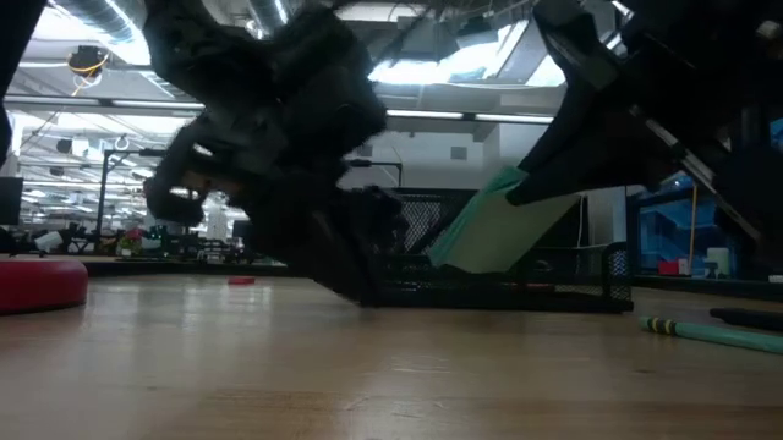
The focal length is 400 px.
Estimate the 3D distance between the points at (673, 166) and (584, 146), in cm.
4.3
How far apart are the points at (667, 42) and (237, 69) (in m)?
0.31
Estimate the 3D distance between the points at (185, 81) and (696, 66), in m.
0.32
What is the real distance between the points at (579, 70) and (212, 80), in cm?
26.9
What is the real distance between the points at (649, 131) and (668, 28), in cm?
6.1
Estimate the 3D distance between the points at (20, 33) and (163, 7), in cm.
19.7
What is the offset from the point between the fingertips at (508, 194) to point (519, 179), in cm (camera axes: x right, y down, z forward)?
0.4, -0.9, -0.9
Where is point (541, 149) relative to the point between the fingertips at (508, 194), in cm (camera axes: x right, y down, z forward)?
1.5, -2.5, -1.4
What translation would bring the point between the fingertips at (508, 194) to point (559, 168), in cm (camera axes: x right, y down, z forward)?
2.1, -1.3, -2.4
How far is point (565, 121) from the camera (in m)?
0.22
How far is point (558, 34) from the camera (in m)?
0.26
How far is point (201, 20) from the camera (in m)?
0.30
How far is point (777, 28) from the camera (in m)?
0.13
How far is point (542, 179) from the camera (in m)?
0.23
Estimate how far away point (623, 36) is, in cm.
20.7
